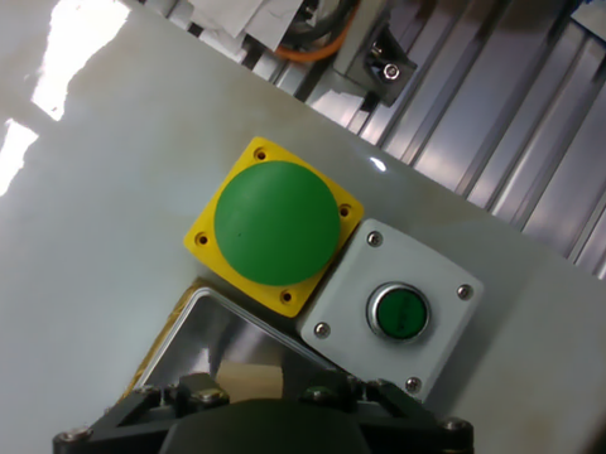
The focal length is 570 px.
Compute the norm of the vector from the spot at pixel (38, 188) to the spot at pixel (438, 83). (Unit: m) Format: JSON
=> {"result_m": 0.255}
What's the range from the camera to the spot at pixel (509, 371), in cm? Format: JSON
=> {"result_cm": 35.6}
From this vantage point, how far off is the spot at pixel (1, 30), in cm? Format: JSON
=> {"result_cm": 33.7}
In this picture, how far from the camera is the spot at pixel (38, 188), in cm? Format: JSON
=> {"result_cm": 33.4}
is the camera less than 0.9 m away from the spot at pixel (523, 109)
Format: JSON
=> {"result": true}
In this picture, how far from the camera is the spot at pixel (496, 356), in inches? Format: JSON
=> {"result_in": 14.0}
